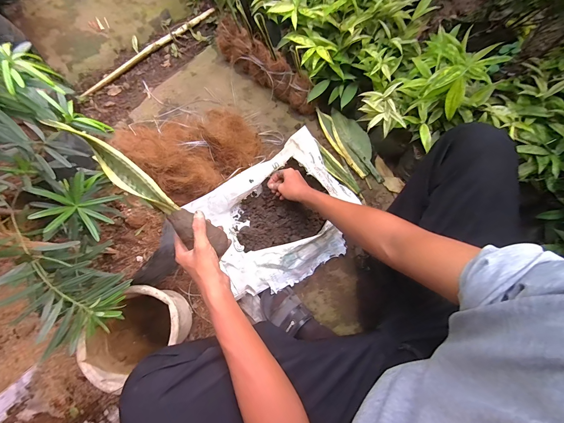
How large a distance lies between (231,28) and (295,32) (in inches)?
8.98

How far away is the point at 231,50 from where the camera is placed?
868 millimetres

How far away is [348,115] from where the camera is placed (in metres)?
0.840

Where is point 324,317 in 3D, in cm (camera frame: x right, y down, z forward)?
(11.5, 28.8, 73.7)

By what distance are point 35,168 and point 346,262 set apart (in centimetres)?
68.0

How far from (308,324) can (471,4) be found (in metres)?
1.147

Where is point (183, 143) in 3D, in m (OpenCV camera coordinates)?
(-0.284, -0.195, 0.777)

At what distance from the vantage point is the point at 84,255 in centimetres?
46.7

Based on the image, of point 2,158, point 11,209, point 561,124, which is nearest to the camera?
point 2,158

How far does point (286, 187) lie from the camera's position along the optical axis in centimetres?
66.0

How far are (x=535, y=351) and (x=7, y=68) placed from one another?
0.541 m

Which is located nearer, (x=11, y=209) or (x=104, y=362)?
(x=11, y=209)

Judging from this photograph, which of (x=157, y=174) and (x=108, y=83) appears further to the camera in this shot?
(x=108, y=83)

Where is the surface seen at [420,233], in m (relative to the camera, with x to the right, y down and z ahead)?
(0.203, 0.032, 0.396)

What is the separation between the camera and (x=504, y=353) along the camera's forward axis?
0.231 m

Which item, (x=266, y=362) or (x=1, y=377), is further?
(x=1, y=377)

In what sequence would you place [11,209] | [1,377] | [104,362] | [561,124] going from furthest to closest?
[1,377] > [104,362] > [561,124] > [11,209]

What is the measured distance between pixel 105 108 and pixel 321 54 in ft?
2.496

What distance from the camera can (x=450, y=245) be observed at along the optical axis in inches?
13.97

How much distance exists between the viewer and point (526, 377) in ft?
0.697

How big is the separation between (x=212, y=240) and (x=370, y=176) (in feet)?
1.787

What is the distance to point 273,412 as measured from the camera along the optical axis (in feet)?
1.191

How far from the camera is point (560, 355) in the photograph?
19.2 cm
